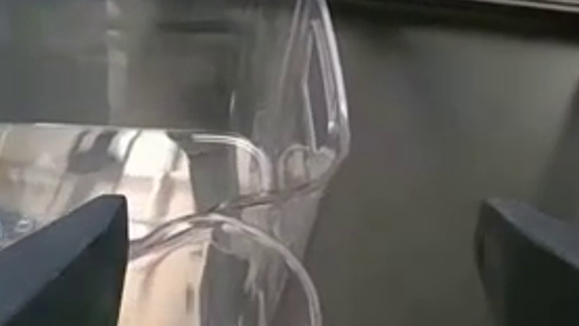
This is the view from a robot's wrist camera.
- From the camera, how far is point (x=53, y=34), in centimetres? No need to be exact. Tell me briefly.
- 35 cm, roughly.
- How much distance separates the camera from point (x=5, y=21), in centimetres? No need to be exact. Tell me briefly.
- Roughly 35 cm.
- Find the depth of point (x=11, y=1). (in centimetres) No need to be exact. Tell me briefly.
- Approximately 34 cm.
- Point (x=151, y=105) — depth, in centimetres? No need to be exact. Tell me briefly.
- 37 cm or so.
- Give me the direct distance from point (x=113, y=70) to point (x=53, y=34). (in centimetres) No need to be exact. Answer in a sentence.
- The distance is about 4 cm.
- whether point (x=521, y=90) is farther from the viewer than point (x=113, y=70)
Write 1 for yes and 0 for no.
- 1
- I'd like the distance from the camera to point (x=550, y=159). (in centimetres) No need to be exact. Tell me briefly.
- 39 cm.
